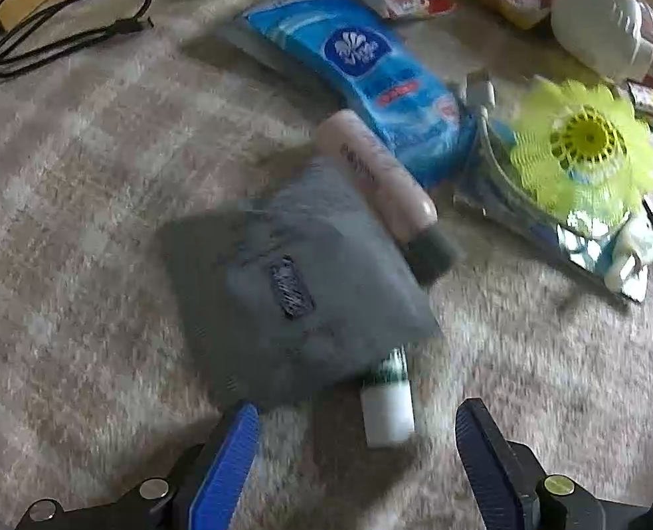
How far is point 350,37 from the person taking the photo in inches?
6.73

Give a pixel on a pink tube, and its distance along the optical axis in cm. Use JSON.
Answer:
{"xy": [379, 175], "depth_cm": 13.4}

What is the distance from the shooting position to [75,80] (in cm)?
16.1

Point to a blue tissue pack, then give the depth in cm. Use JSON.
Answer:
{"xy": [366, 62], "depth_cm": 16.7}

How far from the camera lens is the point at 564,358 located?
0.450 ft

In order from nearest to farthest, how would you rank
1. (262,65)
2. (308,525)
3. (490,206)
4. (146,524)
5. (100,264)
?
(146,524)
(308,525)
(100,264)
(490,206)
(262,65)

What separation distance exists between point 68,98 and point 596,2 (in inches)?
11.10

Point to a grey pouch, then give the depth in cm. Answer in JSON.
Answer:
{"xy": [286, 294], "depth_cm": 12.2}

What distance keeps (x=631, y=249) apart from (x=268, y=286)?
15.0 centimetres

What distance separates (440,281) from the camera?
0.143 meters

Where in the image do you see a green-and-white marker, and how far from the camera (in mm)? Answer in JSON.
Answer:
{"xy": [389, 407], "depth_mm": 113}

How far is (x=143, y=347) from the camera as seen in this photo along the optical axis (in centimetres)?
12.3

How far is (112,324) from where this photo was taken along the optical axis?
12.4cm

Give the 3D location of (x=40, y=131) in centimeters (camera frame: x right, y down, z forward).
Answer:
(-13.4, -6.5, 14.9)

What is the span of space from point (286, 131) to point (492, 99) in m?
0.094

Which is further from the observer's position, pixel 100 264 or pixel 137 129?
pixel 137 129

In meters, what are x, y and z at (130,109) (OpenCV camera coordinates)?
(-0.087, -0.070, 0.157)

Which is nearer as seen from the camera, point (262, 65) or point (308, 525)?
point (308, 525)

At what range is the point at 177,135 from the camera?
15.3cm

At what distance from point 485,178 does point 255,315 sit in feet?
0.341

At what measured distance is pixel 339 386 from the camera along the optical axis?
0.125 meters
